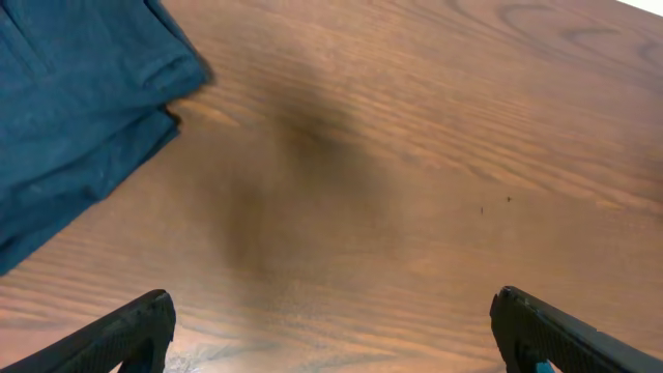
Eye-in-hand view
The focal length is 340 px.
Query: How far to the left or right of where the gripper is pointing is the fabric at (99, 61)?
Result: left by 18.1 cm
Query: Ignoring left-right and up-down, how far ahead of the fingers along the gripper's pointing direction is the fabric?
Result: 20.4 cm
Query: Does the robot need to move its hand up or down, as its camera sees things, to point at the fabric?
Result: up
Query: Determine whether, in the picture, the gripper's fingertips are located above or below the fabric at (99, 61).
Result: below
